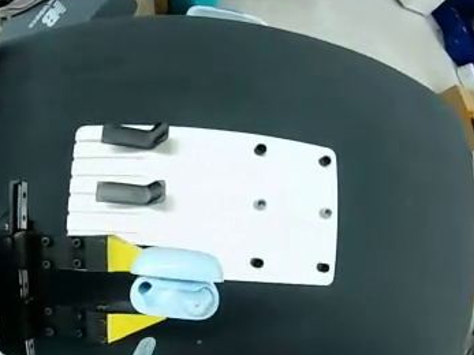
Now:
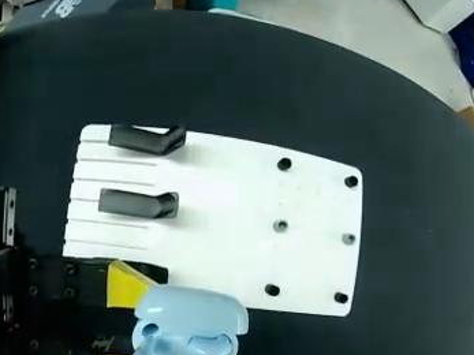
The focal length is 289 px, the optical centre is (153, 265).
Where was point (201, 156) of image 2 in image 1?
[184, 147]
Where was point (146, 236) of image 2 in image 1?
[139, 221]
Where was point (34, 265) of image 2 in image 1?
[46, 243]
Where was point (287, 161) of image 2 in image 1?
[263, 147]
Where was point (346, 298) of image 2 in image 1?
[328, 267]
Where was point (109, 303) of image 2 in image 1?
[110, 269]
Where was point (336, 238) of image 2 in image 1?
[314, 213]
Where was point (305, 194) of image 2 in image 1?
[281, 175]
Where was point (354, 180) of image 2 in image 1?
[327, 160]
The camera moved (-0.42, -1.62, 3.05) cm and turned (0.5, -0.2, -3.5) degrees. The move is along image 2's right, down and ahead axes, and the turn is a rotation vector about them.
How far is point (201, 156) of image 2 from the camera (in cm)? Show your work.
Match in image 1: (184, 147)
Lens distortion: too large to triangulate
Estimated depth ≈ 25.4 cm
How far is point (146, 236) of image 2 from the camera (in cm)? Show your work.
Match in image 1: (139, 221)
Lens distortion: small
Without the rotation = (139, 221) rotated by (-0.5, 0.2, 3.5) degrees = (143, 223)
Parallax in y = 223 - 236 = -13 px
Pixels from centre = 223 - 265 = -42 px
Depth = (focal length × move down - pixels from centre × move ahead) / parallax = (289 × (-1.62) - (-42) × 3.05) / (-13) = (-468.18 - (-128.1)) / (-13) = -340.08 / (-13) = 26.2 cm
